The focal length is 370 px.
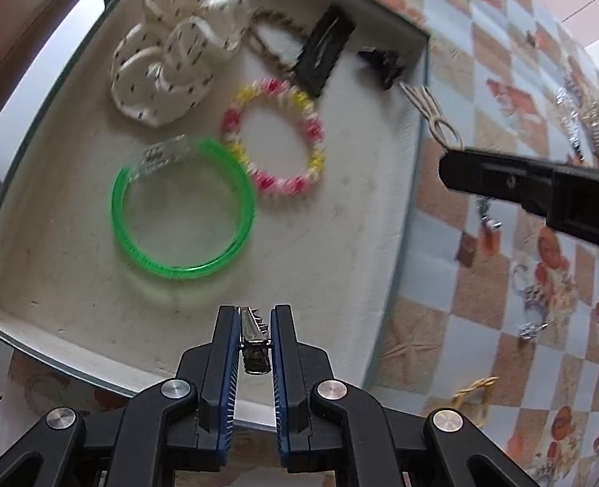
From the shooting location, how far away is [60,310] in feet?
0.544

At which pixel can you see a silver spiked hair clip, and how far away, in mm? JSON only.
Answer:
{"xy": [255, 342], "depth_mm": 114}

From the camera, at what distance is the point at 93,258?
0.577 ft

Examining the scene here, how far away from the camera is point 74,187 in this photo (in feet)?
0.573

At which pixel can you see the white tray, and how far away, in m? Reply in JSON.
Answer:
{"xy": [349, 232], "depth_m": 0.233}

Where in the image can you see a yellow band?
[464, 393]

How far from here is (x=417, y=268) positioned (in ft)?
0.829

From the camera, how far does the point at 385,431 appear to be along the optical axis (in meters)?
0.068

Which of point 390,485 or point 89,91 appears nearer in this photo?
point 390,485

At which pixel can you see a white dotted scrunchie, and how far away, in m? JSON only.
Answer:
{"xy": [174, 62], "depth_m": 0.170}

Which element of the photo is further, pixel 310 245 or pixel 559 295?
pixel 559 295

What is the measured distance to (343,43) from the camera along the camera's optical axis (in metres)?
0.244

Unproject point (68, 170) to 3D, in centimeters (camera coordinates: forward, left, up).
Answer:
(17.4, 12.6, 3.9)

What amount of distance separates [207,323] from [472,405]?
22.1 cm

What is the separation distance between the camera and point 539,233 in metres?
0.317

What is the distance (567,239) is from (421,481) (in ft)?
1.277

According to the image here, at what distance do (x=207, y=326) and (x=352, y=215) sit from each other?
112 millimetres

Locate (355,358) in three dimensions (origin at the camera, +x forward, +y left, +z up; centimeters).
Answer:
(21.1, -3.4, -6.7)

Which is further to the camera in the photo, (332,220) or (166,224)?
(332,220)

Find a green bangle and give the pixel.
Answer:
(183, 210)

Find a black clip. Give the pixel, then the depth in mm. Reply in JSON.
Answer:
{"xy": [328, 50], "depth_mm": 235}

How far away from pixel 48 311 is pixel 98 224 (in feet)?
0.184

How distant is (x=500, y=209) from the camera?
0.295m
